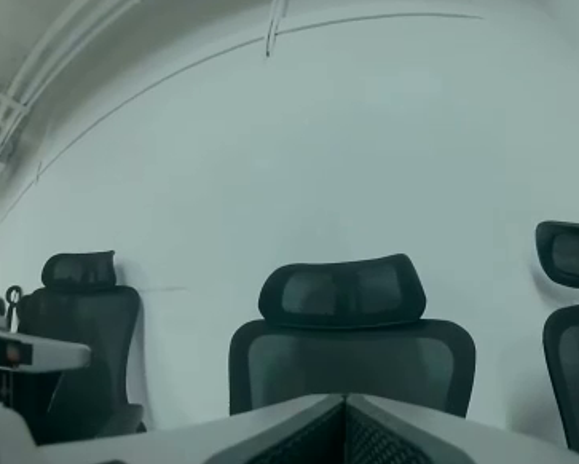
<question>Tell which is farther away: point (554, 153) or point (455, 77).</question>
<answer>Point (455, 77)</answer>
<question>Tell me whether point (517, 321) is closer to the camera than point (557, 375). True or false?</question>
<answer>False</answer>
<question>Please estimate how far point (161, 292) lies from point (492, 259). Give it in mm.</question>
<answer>1049 millimeters</answer>
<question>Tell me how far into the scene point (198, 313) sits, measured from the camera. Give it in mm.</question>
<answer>757 millimeters</answer>
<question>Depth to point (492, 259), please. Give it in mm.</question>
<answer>474 millimeters</answer>
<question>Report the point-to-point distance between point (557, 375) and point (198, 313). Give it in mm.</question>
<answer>919 millimeters</answer>
